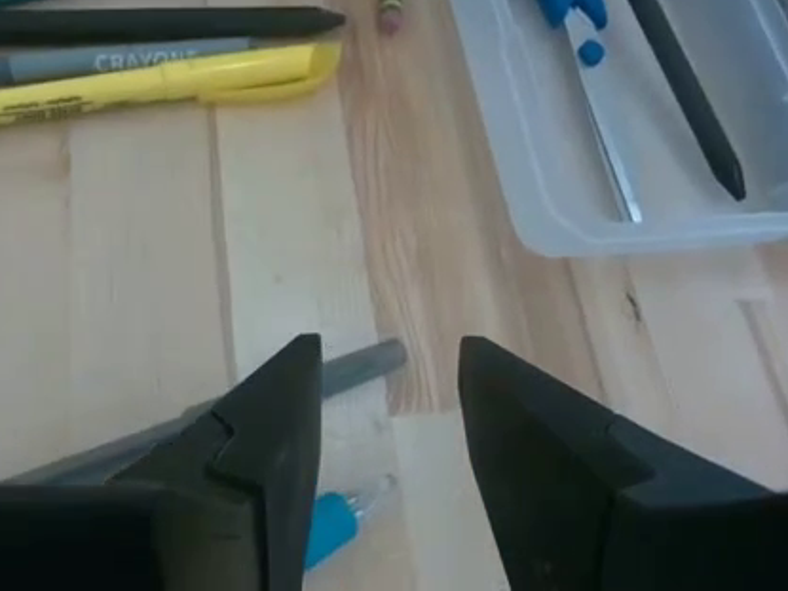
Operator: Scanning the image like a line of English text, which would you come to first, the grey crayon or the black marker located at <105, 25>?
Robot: The black marker.
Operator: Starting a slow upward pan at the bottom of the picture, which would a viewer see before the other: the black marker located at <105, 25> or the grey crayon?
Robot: The grey crayon.
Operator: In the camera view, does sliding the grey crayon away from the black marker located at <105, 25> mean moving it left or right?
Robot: Right.
